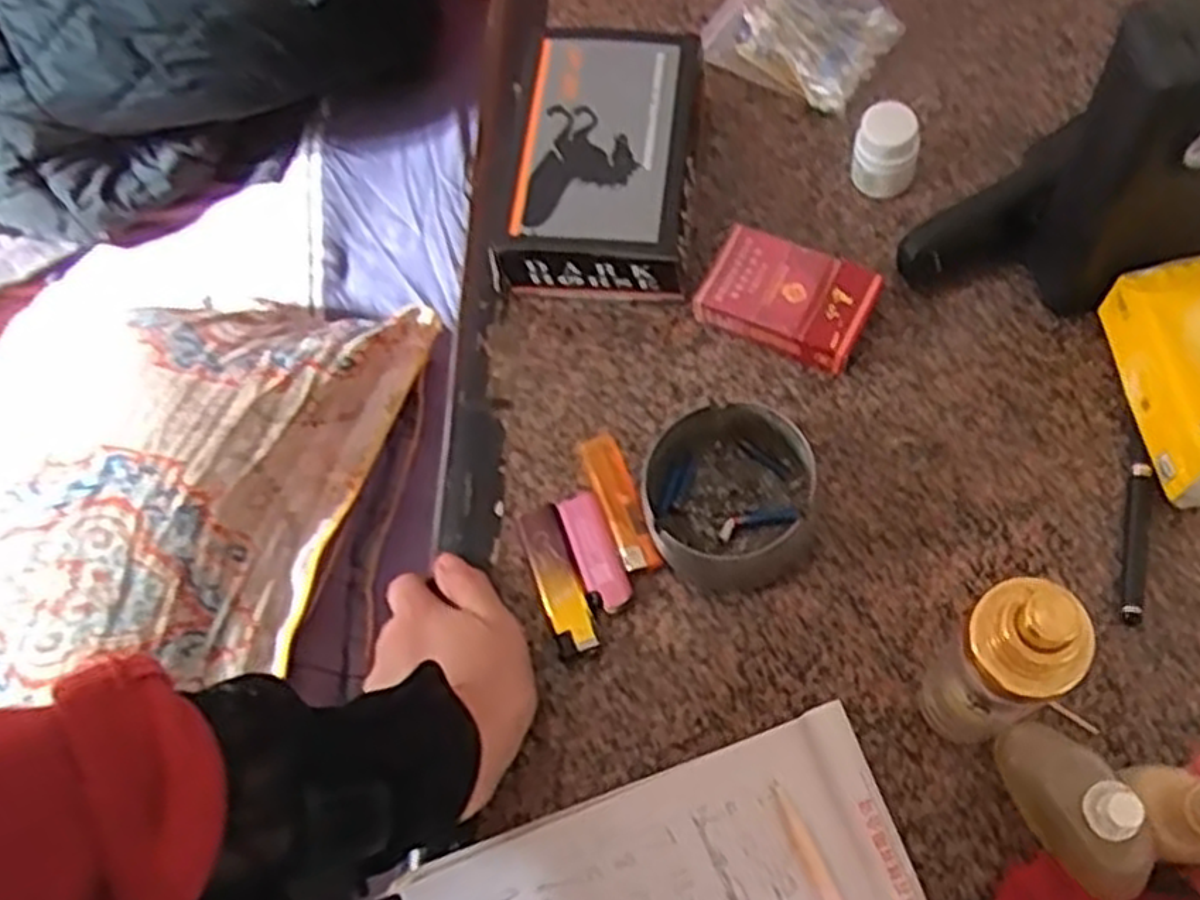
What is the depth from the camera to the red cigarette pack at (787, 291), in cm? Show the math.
Edge pixels: (710, 266), (864, 330)
Actual size across the view ≈ 9.4 cm
Size in the image = √((864 − 710)² + (330 − 266)²) = 167 px
Focal length ≈ 950 px
Distance = focal length × actual size ÷ size in the image = 950 × 9.4 ÷ 167 = 53.5 cm
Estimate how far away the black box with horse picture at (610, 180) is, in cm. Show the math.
Edge pixels: (598, 28), (598, 294)
Actual size across the view ≈ 15.7 cm
Size in the image = 294 − 28 = 266 px
Distance = focal length × actual size ÷ size in the image = 950 × 15.7 ÷ 266 = 56.1 cm
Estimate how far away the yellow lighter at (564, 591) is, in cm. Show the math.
Edge pixels: (531, 509), (583, 655)
Actual size across the view ≈ 8.0 cm
Size in the image = √((583 − 531)² + (655 − 509)²) = 155 px
Distance = focal length × actual size ÷ size in the image = 950 × 8.0 ÷ 155 = 49.0 cm
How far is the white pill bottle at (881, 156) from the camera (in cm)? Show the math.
Edge pixels: (894, 100), (878, 201)
Actual size across the view ≈ 6.0 cm
Size in the image = √((894 − 878)² + (201 − 100)²) = 102 px
Distance = focal length × actual size ÷ size in the image = 950 × 6.0 ÷ 102 = 55.9 cm
